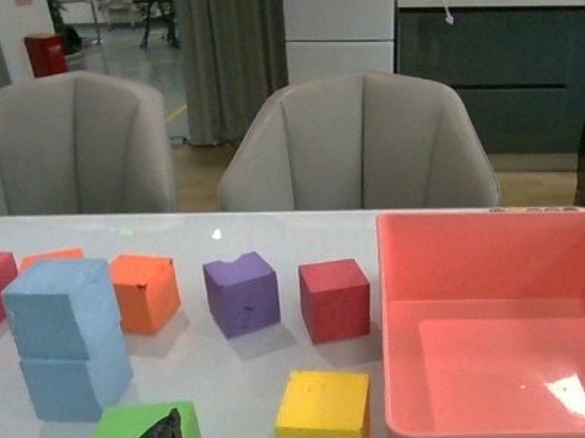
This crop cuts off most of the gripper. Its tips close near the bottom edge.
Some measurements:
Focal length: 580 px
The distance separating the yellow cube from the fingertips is 30 cm.
